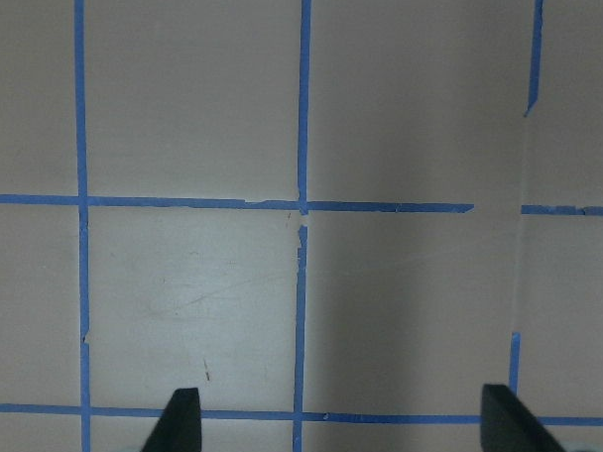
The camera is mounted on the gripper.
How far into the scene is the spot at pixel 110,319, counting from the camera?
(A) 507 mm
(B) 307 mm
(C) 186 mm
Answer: (A) 507 mm
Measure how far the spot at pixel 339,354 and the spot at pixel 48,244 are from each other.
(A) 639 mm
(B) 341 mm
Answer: (B) 341 mm
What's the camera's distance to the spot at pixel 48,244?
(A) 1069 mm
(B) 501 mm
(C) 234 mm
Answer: (B) 501 mm
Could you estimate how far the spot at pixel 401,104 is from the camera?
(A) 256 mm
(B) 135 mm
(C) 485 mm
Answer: (C) 485 mm
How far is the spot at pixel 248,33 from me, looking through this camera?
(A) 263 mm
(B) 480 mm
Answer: (B) 480 mm
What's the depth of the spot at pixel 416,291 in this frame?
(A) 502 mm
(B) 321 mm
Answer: (A) 502 mm
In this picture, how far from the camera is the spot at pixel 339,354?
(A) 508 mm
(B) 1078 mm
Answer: (A) 508 mm
